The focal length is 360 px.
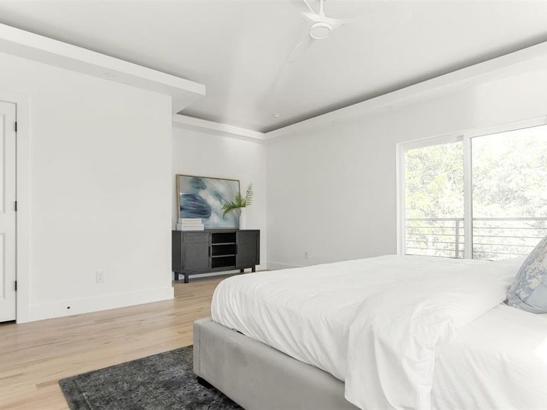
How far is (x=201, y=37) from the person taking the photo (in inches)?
128

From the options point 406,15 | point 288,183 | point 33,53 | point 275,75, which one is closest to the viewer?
point 406,15

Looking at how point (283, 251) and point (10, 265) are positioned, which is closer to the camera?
point (10, 265)

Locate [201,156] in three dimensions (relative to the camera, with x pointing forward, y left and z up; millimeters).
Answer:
(5886, 1195, 800)

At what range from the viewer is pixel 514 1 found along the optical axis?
273cm

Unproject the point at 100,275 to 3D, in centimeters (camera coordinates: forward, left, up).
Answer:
(374, 183, -74)

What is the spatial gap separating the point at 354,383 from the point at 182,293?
368cm

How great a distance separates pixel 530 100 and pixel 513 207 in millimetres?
1089

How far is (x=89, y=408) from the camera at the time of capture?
5.83ft

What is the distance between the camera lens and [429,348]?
103 centimetres

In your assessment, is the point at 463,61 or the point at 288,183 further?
the point at 288,183

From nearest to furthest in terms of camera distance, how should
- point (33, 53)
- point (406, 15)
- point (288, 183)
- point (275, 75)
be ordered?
point (406, 15)
point (33, 53)
point (275, 75)
point (288, 183)

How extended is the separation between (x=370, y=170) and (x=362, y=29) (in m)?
2.26

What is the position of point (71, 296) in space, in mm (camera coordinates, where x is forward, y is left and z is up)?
(3543, 2017, -911)

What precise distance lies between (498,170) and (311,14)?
2749 millimetres

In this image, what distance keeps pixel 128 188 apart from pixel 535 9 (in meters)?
4.11

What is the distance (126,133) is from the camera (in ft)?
13.0

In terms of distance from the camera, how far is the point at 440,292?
1.23m

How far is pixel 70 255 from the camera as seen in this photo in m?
3.56

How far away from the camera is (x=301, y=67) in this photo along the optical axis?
3877 mm

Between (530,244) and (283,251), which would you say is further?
(283,251)

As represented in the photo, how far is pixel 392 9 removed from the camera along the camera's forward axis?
280cm

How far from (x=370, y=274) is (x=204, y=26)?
2.48m
